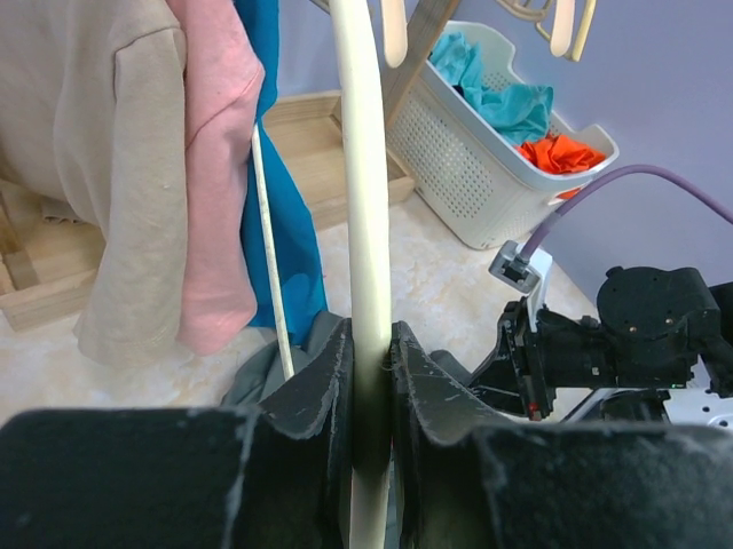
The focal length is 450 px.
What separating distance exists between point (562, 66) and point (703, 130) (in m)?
0.252

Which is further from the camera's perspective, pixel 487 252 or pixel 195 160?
pixel 487 252

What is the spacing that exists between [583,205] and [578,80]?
0.219m

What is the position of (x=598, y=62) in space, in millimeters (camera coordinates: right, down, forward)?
(376, -355, 737)

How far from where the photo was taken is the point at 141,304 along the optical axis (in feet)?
0.868

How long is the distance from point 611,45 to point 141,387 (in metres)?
0.835

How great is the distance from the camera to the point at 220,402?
1.613ft

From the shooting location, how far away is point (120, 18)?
18.1 centimetres

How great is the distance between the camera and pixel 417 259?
0.715 m

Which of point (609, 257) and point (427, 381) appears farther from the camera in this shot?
point (609, 257)

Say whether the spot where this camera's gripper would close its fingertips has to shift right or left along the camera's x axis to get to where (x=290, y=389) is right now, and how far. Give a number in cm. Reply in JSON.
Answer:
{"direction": "left", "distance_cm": 1.7}

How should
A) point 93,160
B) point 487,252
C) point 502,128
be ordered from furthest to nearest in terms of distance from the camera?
point 502,128 > point 487,252 > point 93,160

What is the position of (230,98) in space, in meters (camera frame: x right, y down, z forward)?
(-0.068, -0.085, 0.214)

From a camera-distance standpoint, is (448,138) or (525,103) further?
(525,103)

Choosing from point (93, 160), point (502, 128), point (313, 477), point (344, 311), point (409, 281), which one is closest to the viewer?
point (313, 477)

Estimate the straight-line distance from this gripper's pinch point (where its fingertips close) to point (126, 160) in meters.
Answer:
0.154

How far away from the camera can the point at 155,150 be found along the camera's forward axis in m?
0.211

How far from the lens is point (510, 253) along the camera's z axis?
0.392 metres

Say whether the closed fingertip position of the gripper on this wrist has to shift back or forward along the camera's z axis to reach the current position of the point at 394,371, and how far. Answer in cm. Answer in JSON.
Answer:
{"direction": "back", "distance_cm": 3.8}

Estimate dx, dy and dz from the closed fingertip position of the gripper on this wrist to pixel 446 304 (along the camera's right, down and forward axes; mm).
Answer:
(111, 26, 533)

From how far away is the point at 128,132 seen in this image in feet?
0.671

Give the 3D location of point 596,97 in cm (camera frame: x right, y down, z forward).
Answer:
(38.1, -30.3, 75.5)

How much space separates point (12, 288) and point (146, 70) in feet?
1.196

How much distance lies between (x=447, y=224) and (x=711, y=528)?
2.487 feet

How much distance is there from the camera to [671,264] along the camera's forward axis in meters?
0.745

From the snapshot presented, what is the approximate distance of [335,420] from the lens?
0.245 feet

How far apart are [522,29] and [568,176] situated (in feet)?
1.203
